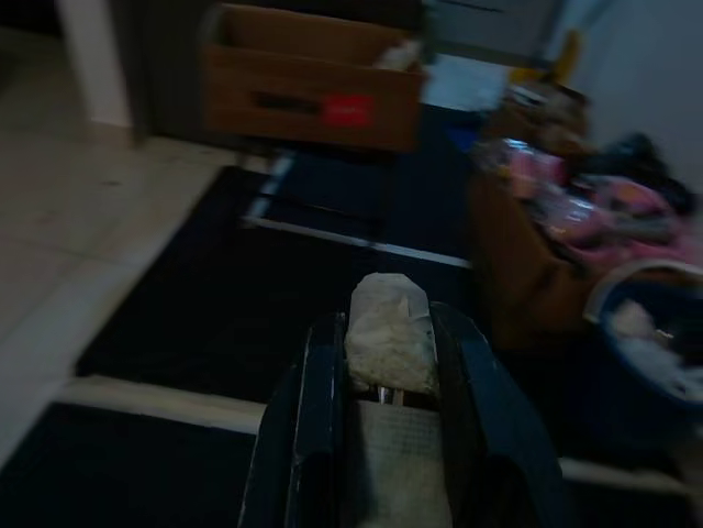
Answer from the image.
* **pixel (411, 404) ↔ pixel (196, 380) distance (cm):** 90.4
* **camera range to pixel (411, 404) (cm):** 8.3
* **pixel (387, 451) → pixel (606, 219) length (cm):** 100.9
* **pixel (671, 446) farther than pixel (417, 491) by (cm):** 78.2
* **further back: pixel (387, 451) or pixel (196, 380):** pixel (196, 380)
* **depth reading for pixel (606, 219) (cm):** 92.8
